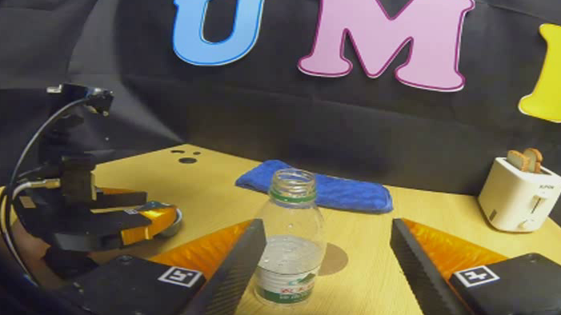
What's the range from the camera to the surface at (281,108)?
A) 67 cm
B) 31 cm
A
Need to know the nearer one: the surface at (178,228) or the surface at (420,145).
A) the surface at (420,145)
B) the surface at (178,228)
B
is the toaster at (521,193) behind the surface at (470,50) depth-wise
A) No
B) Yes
A
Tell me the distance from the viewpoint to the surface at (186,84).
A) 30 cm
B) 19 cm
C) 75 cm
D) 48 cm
C
